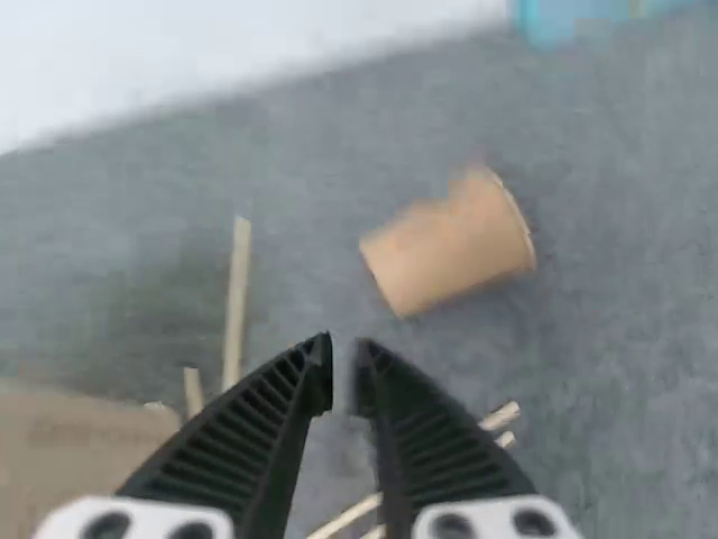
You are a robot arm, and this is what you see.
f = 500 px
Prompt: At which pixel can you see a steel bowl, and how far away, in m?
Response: I can't spot any steel bowl.

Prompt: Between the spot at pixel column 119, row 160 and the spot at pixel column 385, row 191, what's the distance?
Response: Around 0.210 metres.

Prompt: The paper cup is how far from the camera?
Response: About 0.284 metres.

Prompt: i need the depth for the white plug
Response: I can't tell, because I don't see any white plug.

